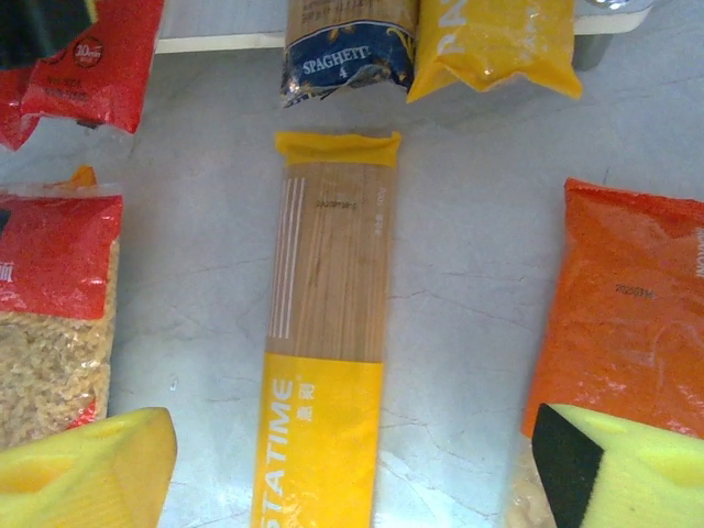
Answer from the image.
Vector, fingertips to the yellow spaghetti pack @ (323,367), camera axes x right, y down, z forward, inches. (-0.6, 1.2, 7.1)
